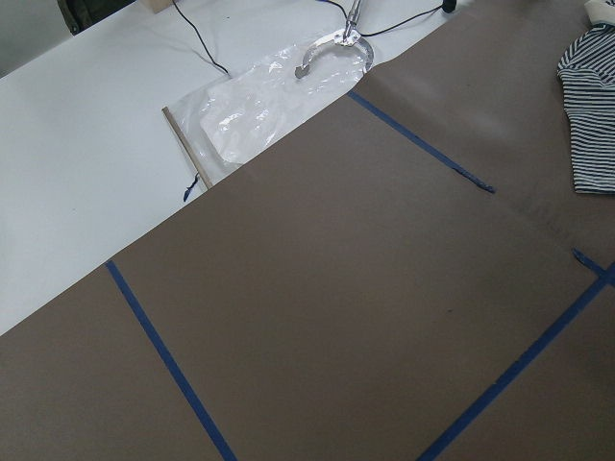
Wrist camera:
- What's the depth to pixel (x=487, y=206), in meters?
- ~0.518 meters.
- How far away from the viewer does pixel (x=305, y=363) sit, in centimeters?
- ~45.7 centimeters.
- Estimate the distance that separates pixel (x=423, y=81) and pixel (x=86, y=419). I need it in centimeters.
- ~59.2 centimeters.
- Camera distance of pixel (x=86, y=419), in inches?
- ~18.1 inches.
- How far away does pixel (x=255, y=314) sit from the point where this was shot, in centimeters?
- ~49.2 centimeters.
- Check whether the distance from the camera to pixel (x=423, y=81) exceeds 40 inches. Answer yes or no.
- No.
